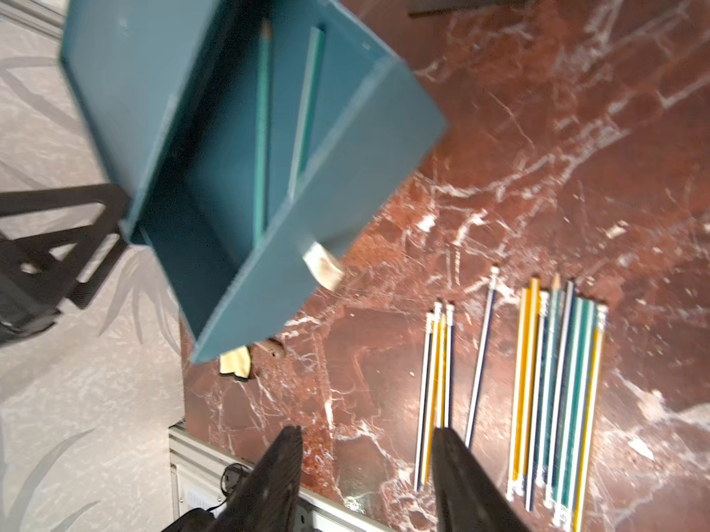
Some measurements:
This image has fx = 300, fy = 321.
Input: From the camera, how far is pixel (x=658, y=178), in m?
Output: 0.216 m
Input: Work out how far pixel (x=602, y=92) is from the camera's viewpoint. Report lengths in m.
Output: 0.234 m
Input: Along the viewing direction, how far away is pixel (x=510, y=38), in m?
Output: 0.270 m
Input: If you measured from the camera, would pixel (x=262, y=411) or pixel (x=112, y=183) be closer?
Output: pixel (x=112, y=183)
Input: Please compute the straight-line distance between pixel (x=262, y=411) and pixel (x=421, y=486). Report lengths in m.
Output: 0.275 m
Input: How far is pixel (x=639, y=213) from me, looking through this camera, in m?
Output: 0.223 m
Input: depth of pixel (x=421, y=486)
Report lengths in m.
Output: 0.333 m
